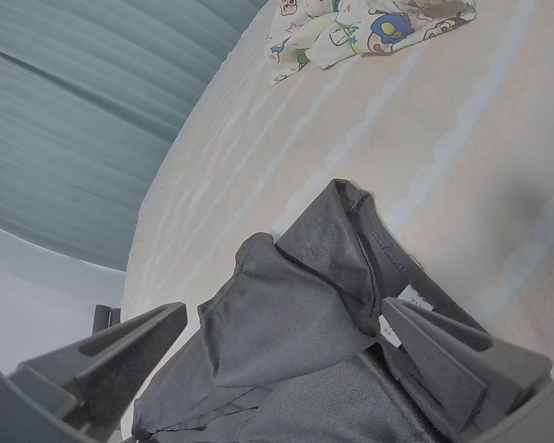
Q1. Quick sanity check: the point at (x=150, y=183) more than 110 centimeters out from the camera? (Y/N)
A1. Y.

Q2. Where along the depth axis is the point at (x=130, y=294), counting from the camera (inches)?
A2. 31.1 inches from the camera.

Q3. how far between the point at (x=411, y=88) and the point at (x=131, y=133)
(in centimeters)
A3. It comes to 170.6 centimeters.

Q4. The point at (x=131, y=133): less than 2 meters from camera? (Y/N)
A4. Y.

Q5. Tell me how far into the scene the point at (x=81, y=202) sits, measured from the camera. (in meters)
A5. The camera is 1.477 meters from the point at (x=81, y=202).

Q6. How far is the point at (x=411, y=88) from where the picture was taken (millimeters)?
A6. Roughly 137 millimeters from the viewpoint.

